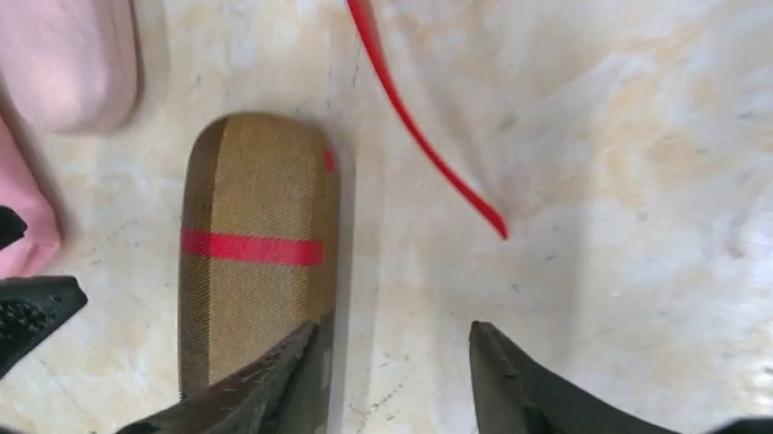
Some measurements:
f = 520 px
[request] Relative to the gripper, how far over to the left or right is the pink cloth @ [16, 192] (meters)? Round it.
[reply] 0.21 meters left to line up with the pink cloth @ [16, 192].
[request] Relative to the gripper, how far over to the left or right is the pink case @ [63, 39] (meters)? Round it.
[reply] 0.15 meters left to line up with the pink case @ [63, 39].
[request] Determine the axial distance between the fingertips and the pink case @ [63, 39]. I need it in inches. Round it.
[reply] 6 inches.
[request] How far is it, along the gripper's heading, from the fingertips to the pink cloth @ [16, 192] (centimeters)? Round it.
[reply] About 12 centimeters along the axis.
